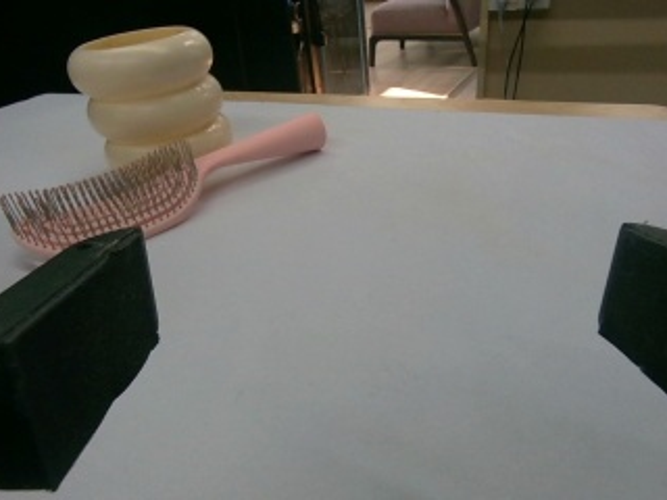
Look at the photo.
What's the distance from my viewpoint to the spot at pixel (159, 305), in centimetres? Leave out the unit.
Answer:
23.3
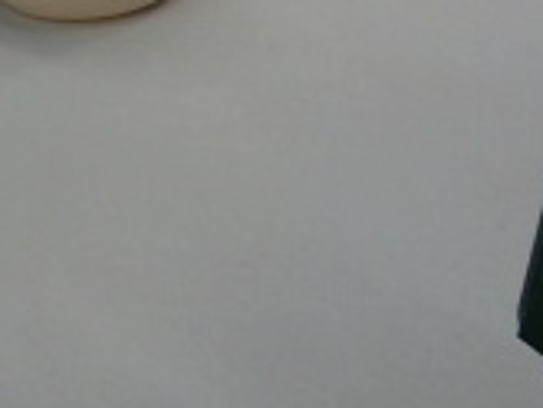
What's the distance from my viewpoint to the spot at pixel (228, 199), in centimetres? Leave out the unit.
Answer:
22.4
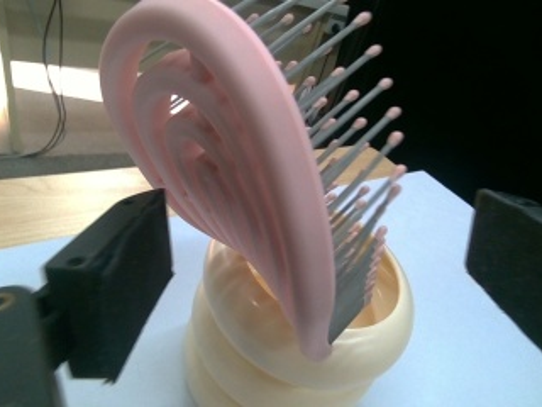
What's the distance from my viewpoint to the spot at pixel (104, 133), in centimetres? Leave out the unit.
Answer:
159.0
